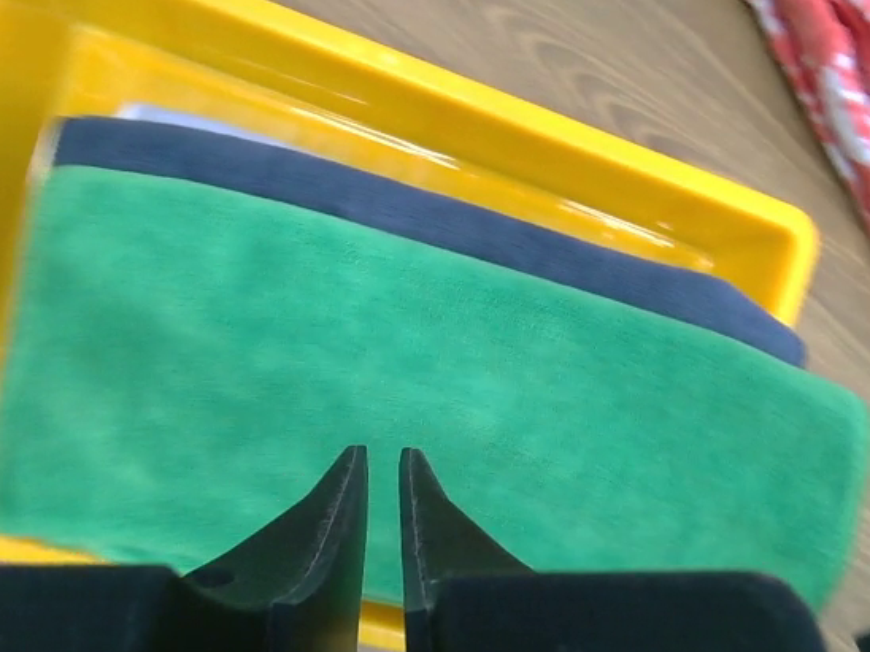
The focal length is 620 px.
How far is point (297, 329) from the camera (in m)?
0.216
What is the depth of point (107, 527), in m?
0.218
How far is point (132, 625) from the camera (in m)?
0.033
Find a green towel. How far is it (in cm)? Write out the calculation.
Location: (213, 338)
Opposite edges: (12, 343), (856, 511)
Size in pixels = sqrt((856 - 12)**2 + (511 - 343)**2) = 861 px
Real size ~ 29.4 cm
Depth = focal length * real size / size in pixels = 620 * 29.4 / 861 = 21.2 cm
